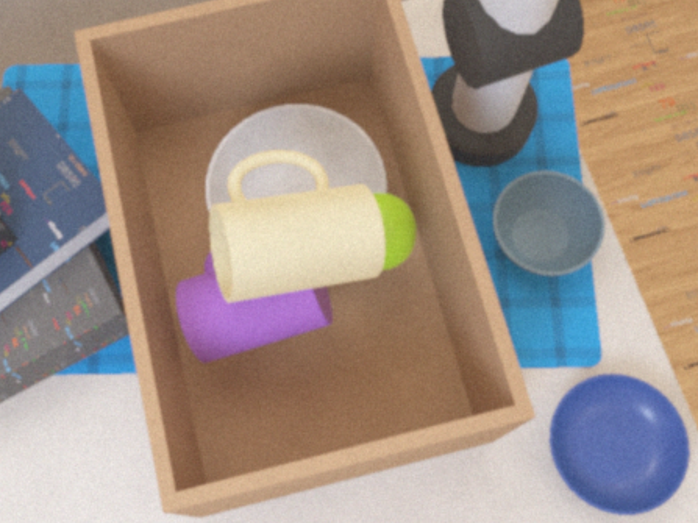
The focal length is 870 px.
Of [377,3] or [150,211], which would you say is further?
[150,211]

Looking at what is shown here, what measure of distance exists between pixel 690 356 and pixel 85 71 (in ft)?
4.196

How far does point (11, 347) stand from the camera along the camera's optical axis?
71.9cm

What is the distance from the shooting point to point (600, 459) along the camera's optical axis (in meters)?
0.761

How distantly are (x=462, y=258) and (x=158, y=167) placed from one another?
1.098 ft

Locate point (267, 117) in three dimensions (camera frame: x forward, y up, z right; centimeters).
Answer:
(80.8, 13.4, -7.5)

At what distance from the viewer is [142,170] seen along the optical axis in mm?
830

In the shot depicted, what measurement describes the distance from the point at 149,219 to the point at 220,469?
232 millimetres

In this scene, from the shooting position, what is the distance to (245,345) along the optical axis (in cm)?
70.7

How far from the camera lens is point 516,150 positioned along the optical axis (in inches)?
32.55

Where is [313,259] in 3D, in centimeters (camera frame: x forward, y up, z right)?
(62.0, 0.1, -2.6)

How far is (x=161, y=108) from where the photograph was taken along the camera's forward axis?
0.817 m

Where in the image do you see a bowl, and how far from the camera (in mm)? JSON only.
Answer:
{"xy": [619, 444], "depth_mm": 765}

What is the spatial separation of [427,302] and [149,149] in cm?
30.5

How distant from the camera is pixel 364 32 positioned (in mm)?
784

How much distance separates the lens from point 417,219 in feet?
2.634
